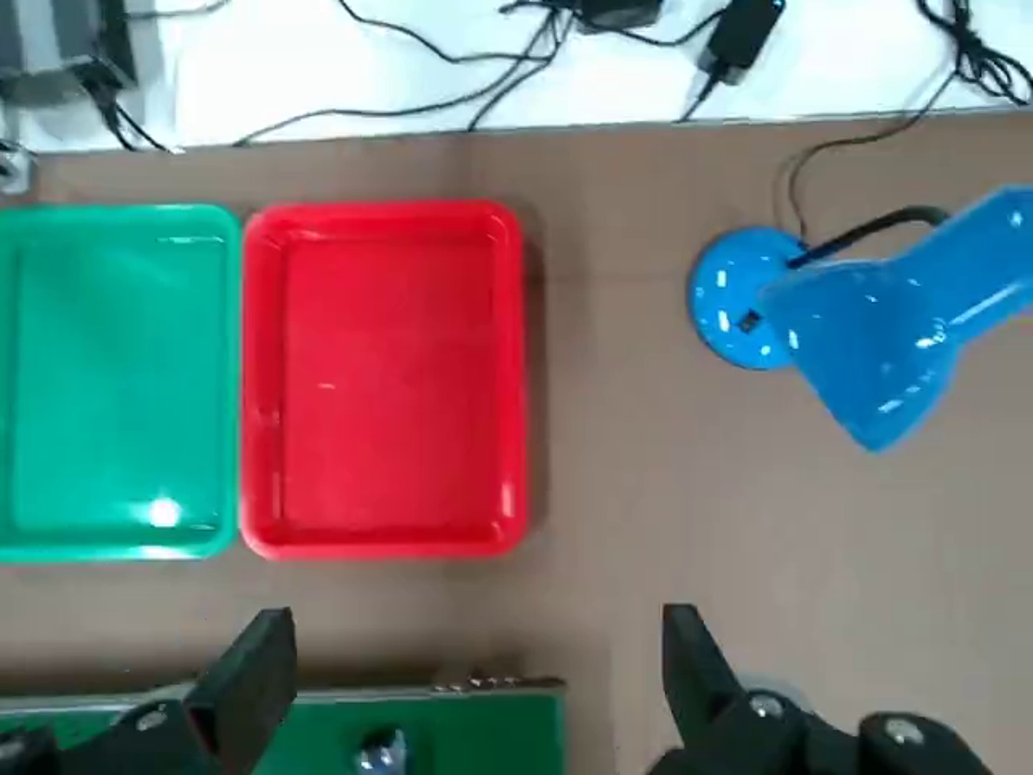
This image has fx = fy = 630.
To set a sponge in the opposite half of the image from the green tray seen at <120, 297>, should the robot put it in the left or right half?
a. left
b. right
b.
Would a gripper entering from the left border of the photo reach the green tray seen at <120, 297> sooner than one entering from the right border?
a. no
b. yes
b.
